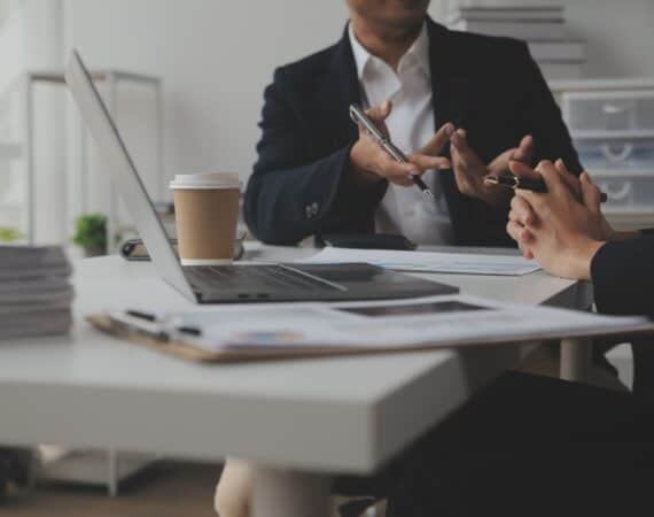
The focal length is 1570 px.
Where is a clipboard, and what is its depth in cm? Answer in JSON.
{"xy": [216, 355], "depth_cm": 75.1}
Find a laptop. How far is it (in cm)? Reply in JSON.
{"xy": [231, 275], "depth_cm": 107.8}
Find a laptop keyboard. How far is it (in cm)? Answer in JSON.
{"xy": [254, 278], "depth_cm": 104.7}
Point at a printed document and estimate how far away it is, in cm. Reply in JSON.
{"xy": [383, 326], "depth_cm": 82.2}
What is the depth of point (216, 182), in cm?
124.9
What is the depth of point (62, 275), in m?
0.845
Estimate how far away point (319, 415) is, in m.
0.689
